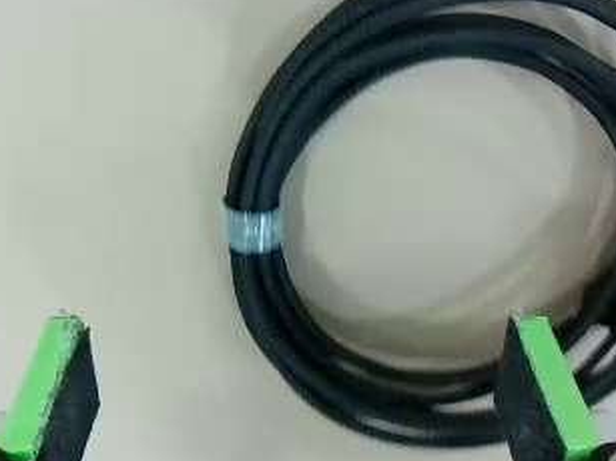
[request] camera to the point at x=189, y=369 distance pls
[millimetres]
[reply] Looks like 229 millimetres.
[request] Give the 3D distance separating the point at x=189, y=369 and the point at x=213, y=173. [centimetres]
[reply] Estimated: 6.8 centimetres.
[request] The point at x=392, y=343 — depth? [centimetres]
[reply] Looks like 22.7 centimetres.
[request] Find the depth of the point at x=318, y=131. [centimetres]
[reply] Approximately 19.6 centimetres.
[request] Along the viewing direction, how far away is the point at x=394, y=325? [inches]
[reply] About 8.8 inches.
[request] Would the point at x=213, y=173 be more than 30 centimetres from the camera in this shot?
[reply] No.
